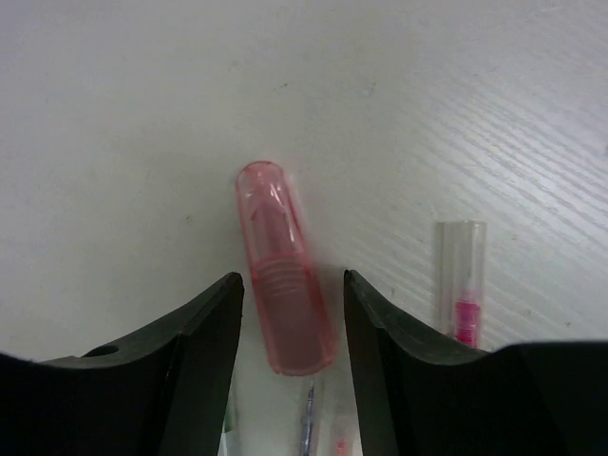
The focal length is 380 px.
**Question:** The point at (299,439): more than 10 cm from the lens or not? True or false?
**Answer:** True.

**Question:** What's the z-distance of the point at (476,196) from the camera (cm)? Reply in plain English.
**Answer:** From the viewpoint of this photo, the point at (476,196) is 14 cm away.

**Question:** From this vantage point, how far off is the point at (396,111) (cm)? Reply in plain English.
**Answer:** Seen from the camera, the point at (396,111) lies at a depth of 14 cm.

